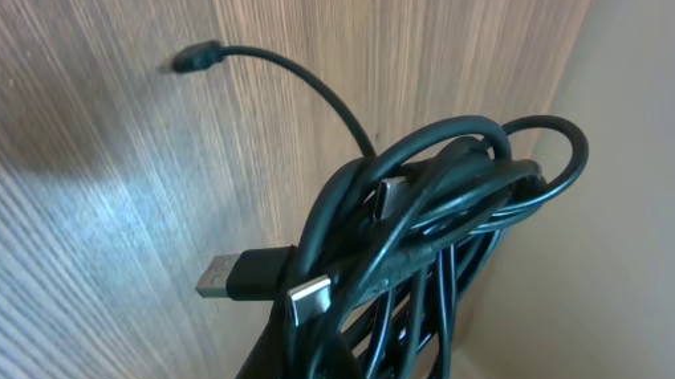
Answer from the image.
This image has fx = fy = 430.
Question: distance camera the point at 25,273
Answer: About 9.2 inches

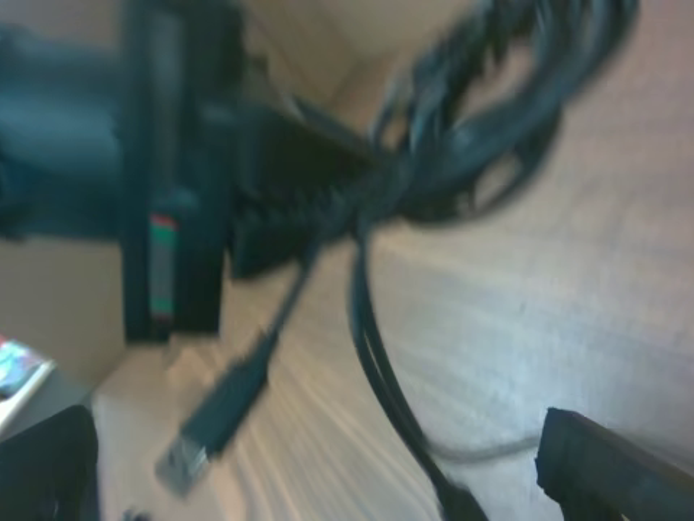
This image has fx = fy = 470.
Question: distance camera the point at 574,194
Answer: About 13.6 inches

